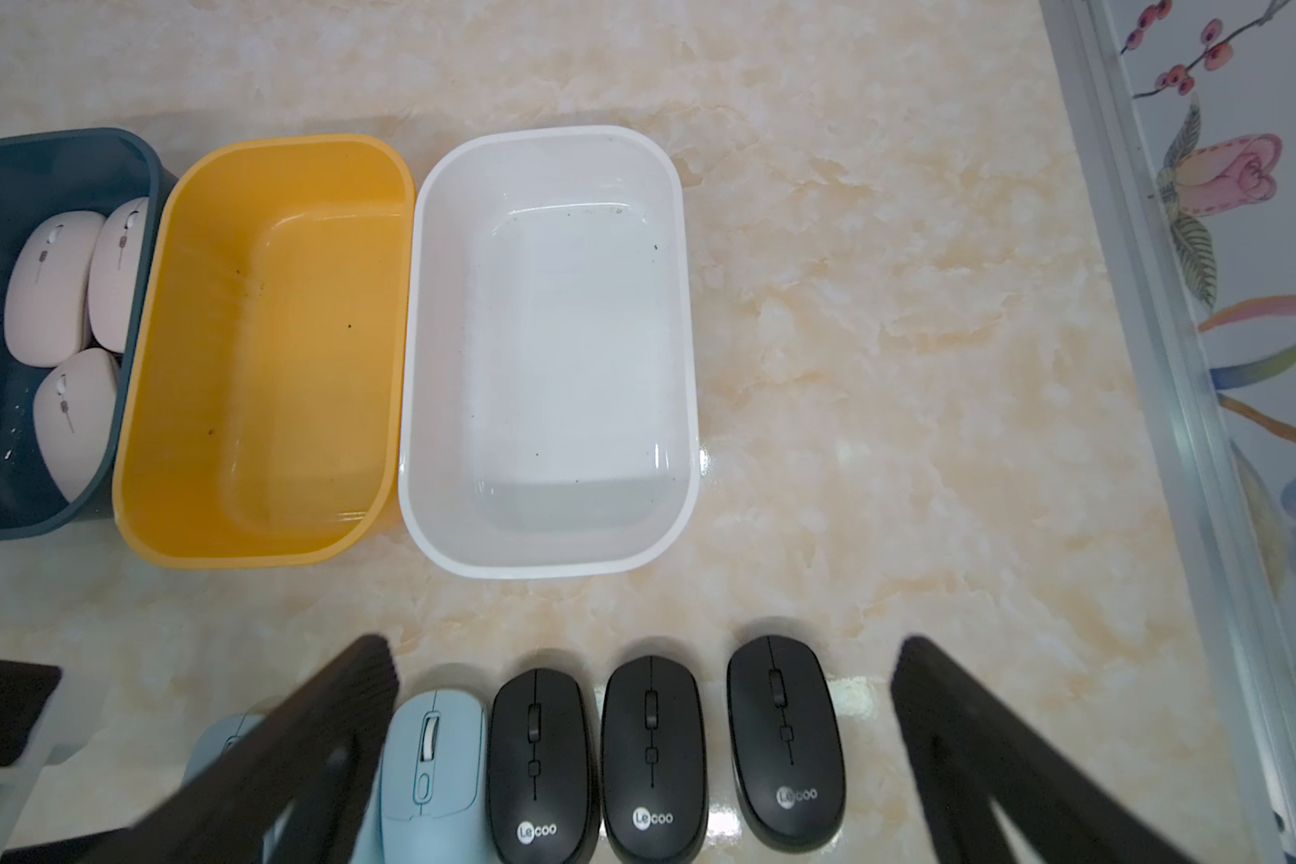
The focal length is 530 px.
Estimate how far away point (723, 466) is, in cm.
34.1
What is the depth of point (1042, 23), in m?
0.41
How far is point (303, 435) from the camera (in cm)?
35.9
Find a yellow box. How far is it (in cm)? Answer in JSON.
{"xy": [260, 424], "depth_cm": 36.2}
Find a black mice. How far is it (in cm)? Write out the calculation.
Location: (653, 705)
Edges: (601, 761), (705, 758)
Size in the image = √((705 − 601)² + (761 − 758)²) = 104 px
Physical size ≈ 5.6 cm
Depth = focal length × physical size ÷ size in the image = 530 × 5.6 ÷ 104 = 28.5 cm
